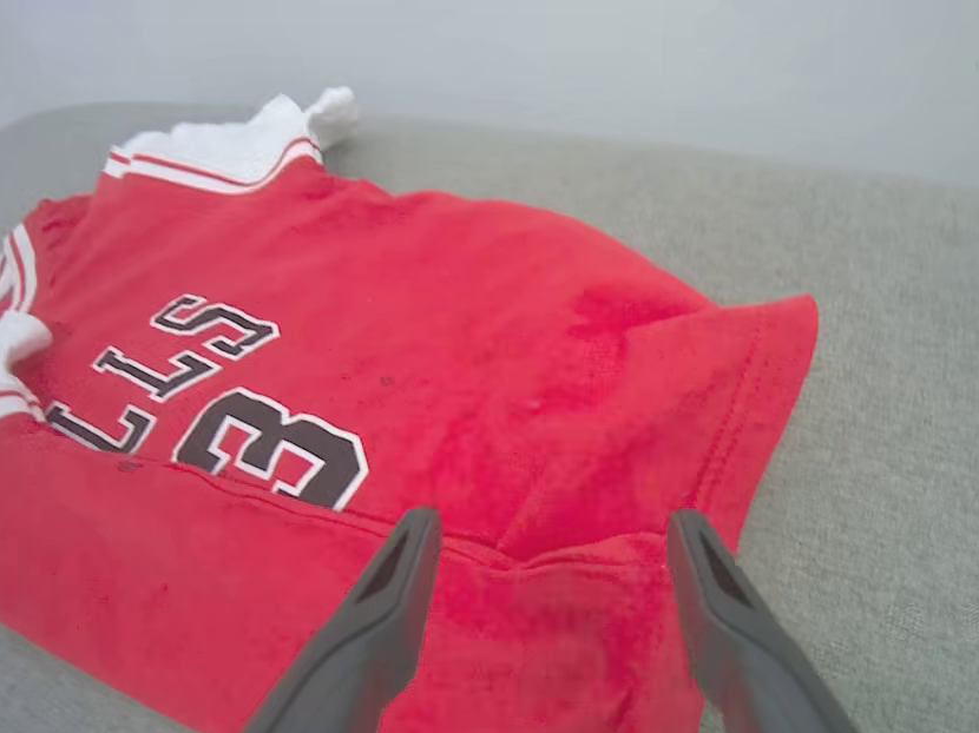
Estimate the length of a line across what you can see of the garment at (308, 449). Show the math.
Real size ≈ 22.6 cm
Edges: (199, 729), (407, 196)
Size in pixels = √((407 − 199)² + (729 − 196)²) = 572 px
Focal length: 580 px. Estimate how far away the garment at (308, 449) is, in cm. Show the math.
Depth = focal length × real size ÷ size in pixels = 580 × 22.6 ÷ 572 = 22.9 cm
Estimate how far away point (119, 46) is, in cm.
63.3
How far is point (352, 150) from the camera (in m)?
0.343
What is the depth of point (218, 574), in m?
0.196
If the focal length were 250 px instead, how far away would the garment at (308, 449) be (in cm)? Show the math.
Depth = focal length × real size ÷ size in pixels = 250 × 22.6 ÷ 572 = 9.9 cm
